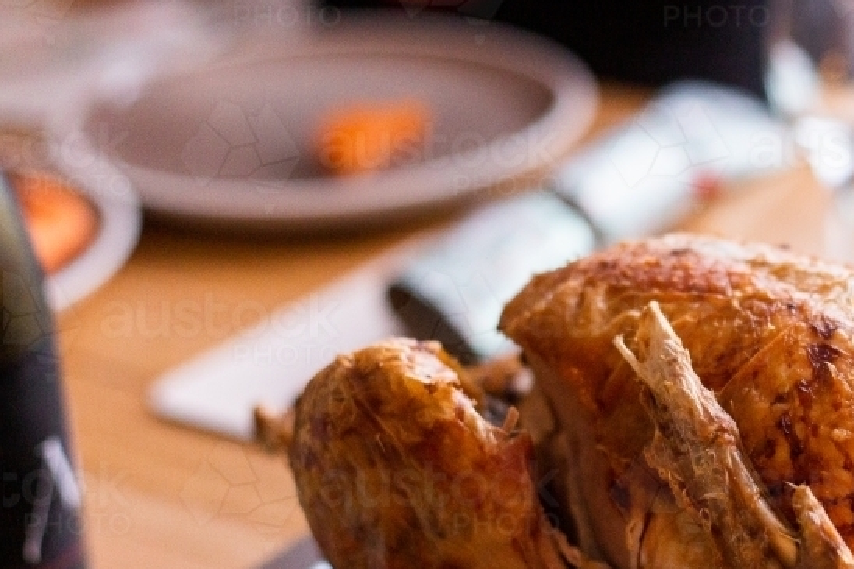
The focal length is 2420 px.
The segment joining the white plate at pixel (x=309, y=74) and the roast turkey at pixel (x=726, y=530) has a length of 75.3 cm.
From the spot at pixel (x=136, y=448) to the spot at pixel (x=561, y=314) it is 35.5 cm.
The scene depth at the white plate at pixel (x=309, y=74) is 147.8 cm.
The spot at pixel (x=686, y=272) lies at a distance from the spot at pixel (x=0, y=367) of about 28.0 cm.
The distance from the camera to the spot at pixel (x=136, y=448) is 114.8 cm.
Measured from the camera, the roast turkey is 81.9 cm away.
The range from the camera to the spot at pixel (x=686, y=272) is 87.6 cm.
